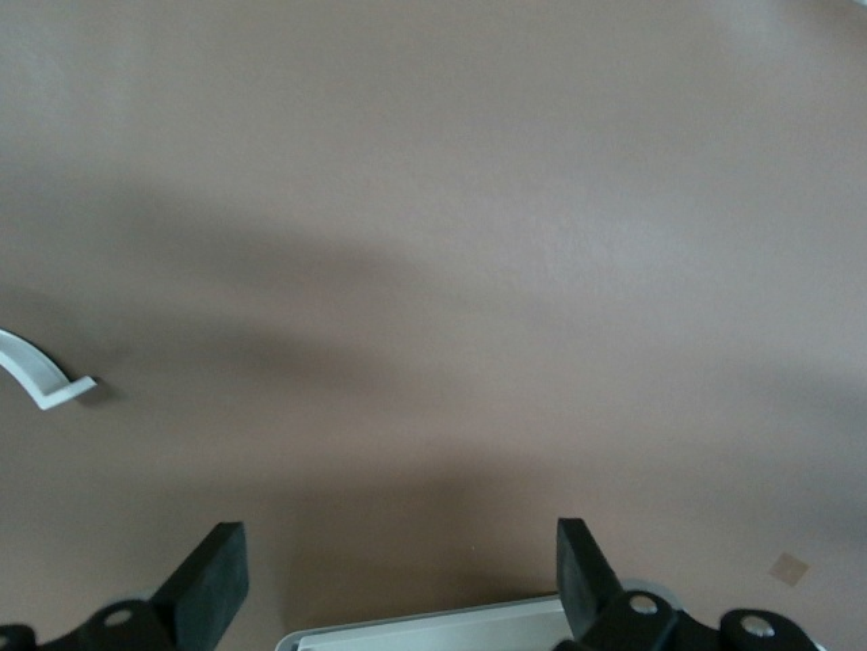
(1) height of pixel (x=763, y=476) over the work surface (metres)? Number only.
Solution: 0.000
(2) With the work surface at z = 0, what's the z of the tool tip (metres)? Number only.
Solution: 0.221
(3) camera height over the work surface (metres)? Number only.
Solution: 0.371
